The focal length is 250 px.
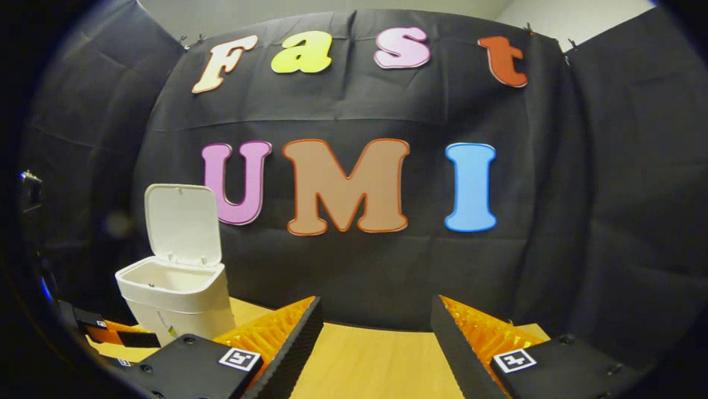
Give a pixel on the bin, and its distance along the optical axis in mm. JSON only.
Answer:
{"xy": [175, 300], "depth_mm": 267}

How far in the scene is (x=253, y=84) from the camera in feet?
2.561

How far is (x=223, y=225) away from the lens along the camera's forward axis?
77.1 centimetres

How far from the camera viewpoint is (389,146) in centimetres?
68.4

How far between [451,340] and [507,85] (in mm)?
898

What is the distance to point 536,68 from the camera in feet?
2.056

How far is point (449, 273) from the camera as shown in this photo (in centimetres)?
63.7

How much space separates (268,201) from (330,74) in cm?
51.8

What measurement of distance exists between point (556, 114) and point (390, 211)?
27.97 inches

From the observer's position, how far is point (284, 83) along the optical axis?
0.767 m

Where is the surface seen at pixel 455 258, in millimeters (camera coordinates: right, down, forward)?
(285, 186, 637)

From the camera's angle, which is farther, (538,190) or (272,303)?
(272,303)

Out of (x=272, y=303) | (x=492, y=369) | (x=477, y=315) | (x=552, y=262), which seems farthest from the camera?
(x=272, y=303)

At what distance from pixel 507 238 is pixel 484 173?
0.225 m

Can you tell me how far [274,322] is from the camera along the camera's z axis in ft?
0.367

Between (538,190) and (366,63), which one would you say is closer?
(538,190)

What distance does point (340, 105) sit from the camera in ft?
2.383

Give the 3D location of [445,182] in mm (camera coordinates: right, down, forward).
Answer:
(253, -57, 659)
